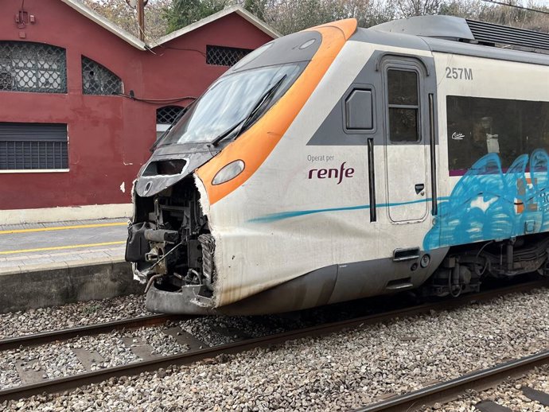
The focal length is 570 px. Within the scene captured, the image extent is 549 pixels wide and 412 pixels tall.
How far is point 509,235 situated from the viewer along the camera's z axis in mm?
6848

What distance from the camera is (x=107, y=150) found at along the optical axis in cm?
1445

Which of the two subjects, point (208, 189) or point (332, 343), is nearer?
point (208, 189)

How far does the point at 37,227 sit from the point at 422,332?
31.9ft

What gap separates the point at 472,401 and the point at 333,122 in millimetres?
2718

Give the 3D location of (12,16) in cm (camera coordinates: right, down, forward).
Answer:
(-605, -438, 1311)

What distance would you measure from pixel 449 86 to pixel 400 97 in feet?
2.43

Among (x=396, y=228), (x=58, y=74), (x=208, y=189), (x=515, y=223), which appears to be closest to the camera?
(x=208, y=189)

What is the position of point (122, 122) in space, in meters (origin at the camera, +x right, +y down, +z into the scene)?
(-3.91, -2.13, 14.59)

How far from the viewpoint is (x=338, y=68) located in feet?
17.8

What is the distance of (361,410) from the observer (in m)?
4.23

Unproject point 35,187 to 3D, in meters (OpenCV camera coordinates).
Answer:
(-5.77, -0.45, 13.71)

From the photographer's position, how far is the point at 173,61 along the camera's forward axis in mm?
15141

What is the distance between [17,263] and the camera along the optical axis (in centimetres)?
807

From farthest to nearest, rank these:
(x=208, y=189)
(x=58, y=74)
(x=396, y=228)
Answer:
(x=58, y=74) → (x=396, y=228) → (x=208, y=189)

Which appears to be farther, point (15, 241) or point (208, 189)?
point (15, 241)

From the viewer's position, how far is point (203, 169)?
5059 mm

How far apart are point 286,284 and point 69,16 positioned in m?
11.4

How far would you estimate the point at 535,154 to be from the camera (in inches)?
281

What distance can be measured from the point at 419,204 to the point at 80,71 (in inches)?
422

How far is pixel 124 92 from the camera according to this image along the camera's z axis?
14.6 m

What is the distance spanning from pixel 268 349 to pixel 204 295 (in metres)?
0.97

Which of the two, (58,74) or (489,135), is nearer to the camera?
(489,135)
